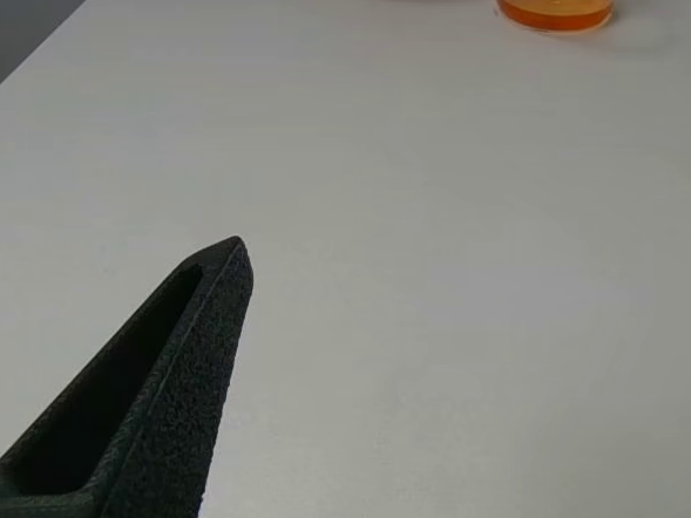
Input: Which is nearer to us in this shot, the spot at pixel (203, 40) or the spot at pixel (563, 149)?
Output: The spot at pixel (563, 149) is nearer.
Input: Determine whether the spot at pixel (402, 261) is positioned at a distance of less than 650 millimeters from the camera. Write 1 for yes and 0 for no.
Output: 1
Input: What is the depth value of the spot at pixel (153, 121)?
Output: It's 396 millimeters away.
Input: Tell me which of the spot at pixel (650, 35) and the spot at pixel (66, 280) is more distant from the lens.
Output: The farther one is the spot at pixel (650, 35).
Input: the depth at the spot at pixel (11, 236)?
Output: Roughly 339 millimeters.
